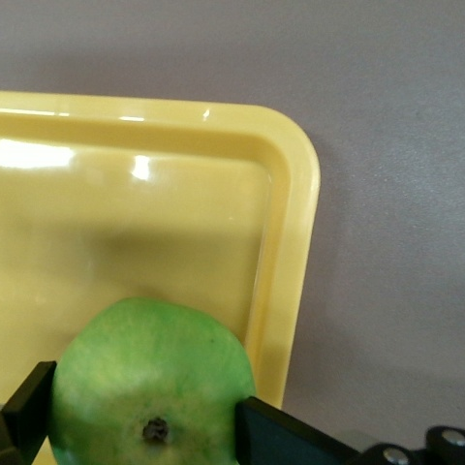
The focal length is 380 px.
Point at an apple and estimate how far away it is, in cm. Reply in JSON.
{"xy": [151, 382], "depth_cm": 12.1}
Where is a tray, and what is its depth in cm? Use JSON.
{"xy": [72, 203], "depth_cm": 24.0}
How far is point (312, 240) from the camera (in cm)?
20.2
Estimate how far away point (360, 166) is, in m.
0.19
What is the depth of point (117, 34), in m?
0.23
